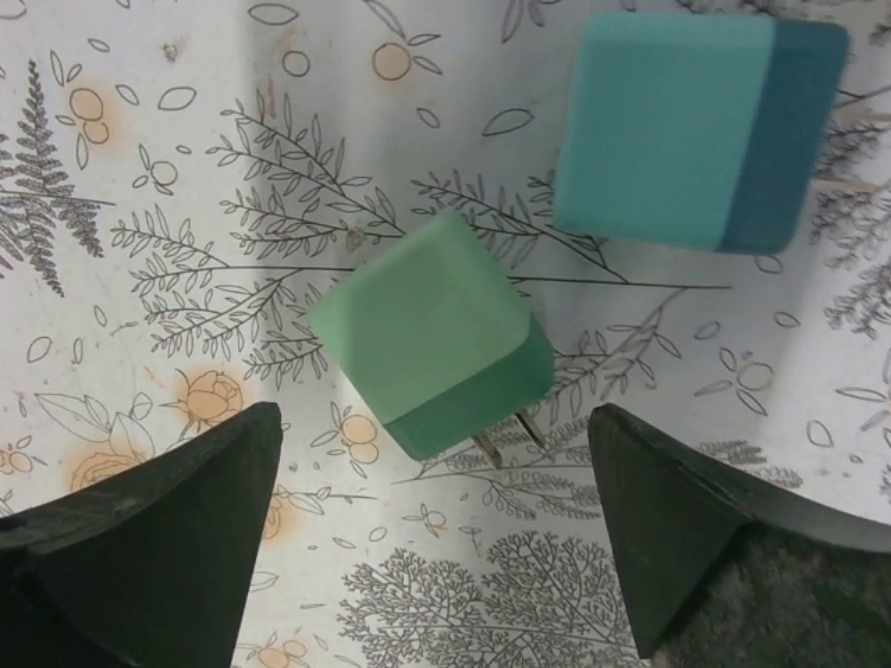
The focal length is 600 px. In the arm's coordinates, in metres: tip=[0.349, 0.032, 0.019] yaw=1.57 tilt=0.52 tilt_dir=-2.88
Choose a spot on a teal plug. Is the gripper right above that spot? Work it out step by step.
Teal plug: pixel (425, 326)
Where the gripper would land: (434, 414)
Gap right in the image ≈ 0.000 m
Gap up in the image ≈ 0.026 m
Image right, in the arm's axes = (cos(yaw), sin(yaw)) = (cos(1.57), sin(1.57)) = (0.001, 1.000)
Image up, in the arm's axes = (-sin(yaw), cos(yaw)) = (-1.000, 0.001)
Move = gap right × image right + gap up × image up = 0.000 × (0.001, 1.000) + 0.026 × (-1.000, 0.001) = (-0.026, 0.000) m
Target = tip + move = (0.349, 0.032) + (-0.026, 0.000) = (0.323, 0.032) m
Length of the move = √((-0.026)² + 0.000²) = 0.026 m
Lined up (within 0.02 m)? 0.026 ≥ 0.02, so no
